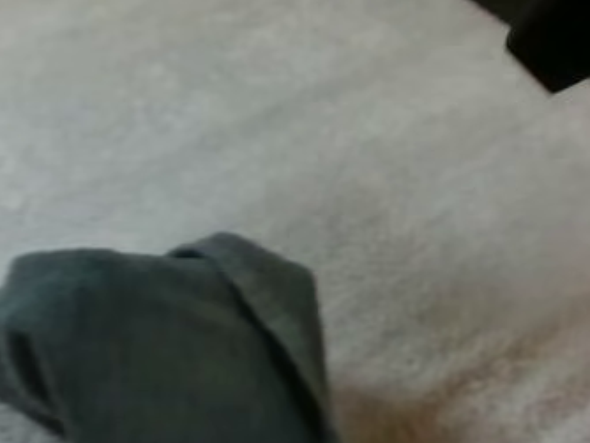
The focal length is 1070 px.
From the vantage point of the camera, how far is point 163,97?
0.702 m

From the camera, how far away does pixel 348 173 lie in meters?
0.666

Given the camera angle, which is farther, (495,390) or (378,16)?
(378,16)

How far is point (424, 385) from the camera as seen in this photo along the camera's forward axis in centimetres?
53.9

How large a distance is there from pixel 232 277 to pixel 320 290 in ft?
0.447

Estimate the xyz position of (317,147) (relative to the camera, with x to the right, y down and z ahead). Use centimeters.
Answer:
(1.4, -4.6, 68.2)

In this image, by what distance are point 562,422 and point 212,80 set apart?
1.090ft

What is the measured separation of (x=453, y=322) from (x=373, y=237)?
0.076m

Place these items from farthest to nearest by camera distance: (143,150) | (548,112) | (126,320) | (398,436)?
(548,112) → (143,150) → (398,436) → (126,320)

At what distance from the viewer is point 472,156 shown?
0.696m

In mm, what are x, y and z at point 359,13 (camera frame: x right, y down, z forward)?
(48, -154, 815)

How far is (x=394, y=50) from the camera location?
2.570ft

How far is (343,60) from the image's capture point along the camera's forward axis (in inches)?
30.09

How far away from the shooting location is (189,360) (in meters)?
0.439

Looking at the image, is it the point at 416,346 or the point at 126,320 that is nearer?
the point at 126,320

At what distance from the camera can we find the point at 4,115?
667 millimetres

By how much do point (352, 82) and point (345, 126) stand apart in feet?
0.173

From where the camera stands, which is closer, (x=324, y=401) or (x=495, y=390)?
(x=324, y=401)

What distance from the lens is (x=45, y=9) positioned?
764mm

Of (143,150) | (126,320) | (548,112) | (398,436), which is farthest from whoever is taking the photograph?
(548,112)

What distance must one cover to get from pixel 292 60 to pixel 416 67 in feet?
0.288

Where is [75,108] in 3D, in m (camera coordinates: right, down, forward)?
(-0.135, -0.069, 0.682)

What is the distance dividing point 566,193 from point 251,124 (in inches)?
8.01
